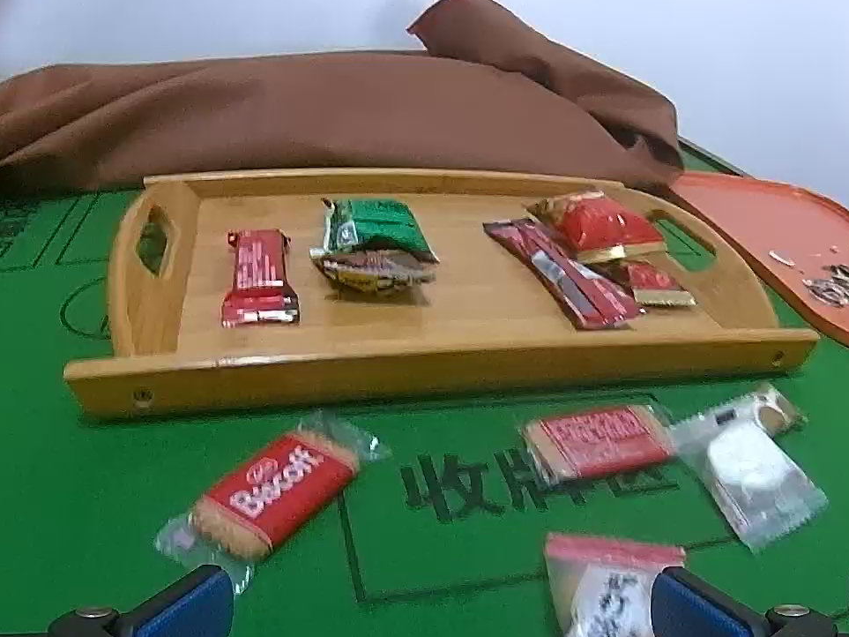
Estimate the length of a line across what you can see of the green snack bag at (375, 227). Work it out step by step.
Physical size ≈ 5.6 cm
Opposite edges: (325, 224), (422, 231)
Apparent size = √((422 - 325)² + (231 - 224)²) = 97 px
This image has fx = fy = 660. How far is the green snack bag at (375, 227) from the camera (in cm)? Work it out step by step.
Distance from the camera = focal length × physical size / apparent size = 660 × 5.6 / 97 = 38.1 cm
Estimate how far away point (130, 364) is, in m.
0.239
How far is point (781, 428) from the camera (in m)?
0.291
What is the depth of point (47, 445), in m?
0.236
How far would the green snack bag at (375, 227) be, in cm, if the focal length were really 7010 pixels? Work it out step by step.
Distance from the camera = focal length × physical size / apparent size = 7010 × 5.6 / 97 = 404.7 cm
